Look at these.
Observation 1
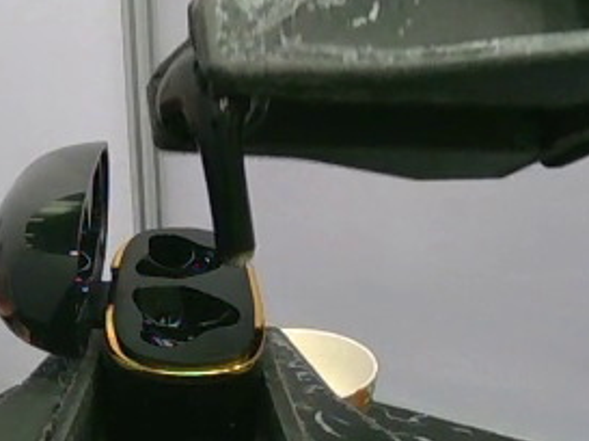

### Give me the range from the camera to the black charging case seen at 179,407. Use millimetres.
114 millimetres

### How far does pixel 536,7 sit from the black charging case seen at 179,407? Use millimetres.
83 millimetres

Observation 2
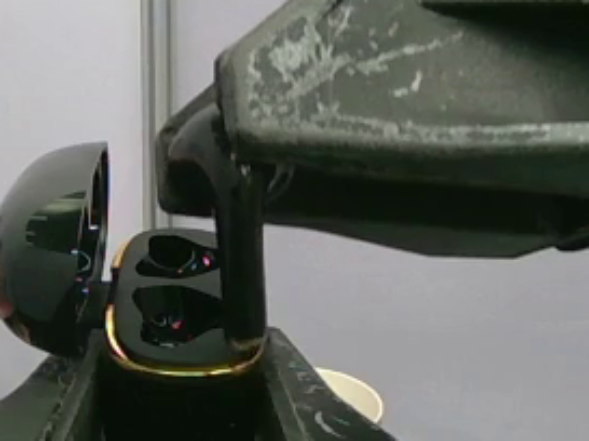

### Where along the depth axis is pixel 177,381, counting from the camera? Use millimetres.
111 millimetres

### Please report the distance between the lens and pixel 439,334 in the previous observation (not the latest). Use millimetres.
891 millimetres

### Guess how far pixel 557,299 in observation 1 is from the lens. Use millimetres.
828 millimetres

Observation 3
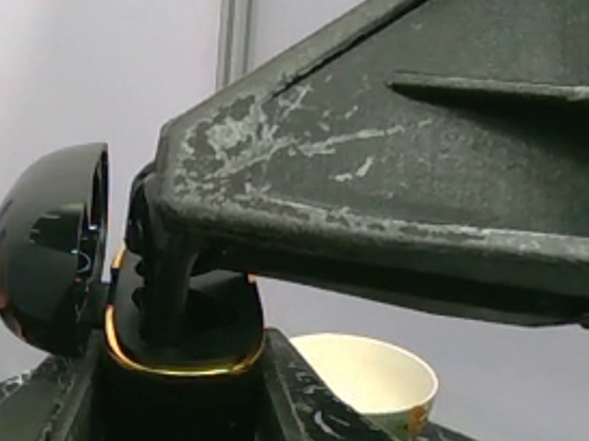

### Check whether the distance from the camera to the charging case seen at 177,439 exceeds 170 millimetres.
no

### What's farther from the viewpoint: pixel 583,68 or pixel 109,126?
pixel 109,126

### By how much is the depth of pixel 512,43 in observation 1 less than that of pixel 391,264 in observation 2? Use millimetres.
771 millimetres

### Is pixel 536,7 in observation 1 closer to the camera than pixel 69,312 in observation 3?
no

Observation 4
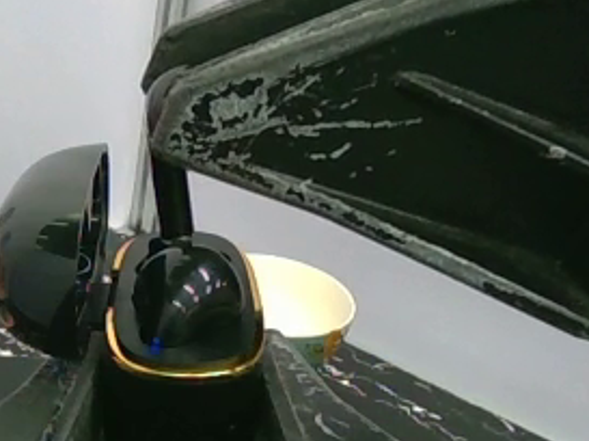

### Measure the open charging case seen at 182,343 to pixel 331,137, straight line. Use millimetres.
38 millimetres

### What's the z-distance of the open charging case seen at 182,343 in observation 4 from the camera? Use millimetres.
111 millimetres

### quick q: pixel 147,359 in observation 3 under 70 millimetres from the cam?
no

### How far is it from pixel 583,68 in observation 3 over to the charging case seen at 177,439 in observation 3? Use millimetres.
78 millimetres

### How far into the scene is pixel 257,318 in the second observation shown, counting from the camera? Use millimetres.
116 millimetres

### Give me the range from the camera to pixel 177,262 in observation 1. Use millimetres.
137 millimetres

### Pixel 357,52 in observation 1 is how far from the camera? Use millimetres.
120 millimetres

